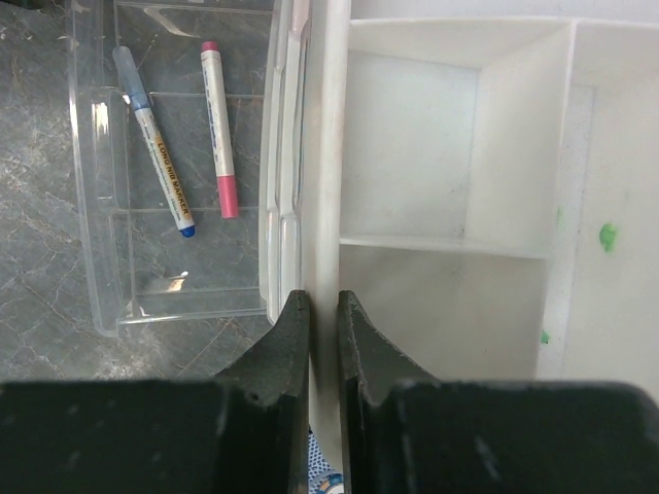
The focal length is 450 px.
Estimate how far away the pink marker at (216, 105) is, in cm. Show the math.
Real size ~ 12.6 cm
Edge pixels: (208, 41), (231, 217)
Size in pixels = sqrt((231 - 208)**2 + (217 - 41)**2) = 177 px
Distance from the camera = focal length * real size / size in pixels = 450 * 12.6 / 177 = 32.0 cm
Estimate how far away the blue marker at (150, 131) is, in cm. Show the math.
Real size ~ 13.9 cm
Edge pixels: (118, 48), (191, 236)
Size in pixels = sqrt((191 - 118)**2 + (236 - 48)**2) = 202 px
Distance from the camera = focal length * real size / size in pixels = 450 * 13.9 / 202 = 31.0 cm
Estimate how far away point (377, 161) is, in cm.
16.4
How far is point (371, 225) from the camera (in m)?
0.167
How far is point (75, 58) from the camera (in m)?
0.305
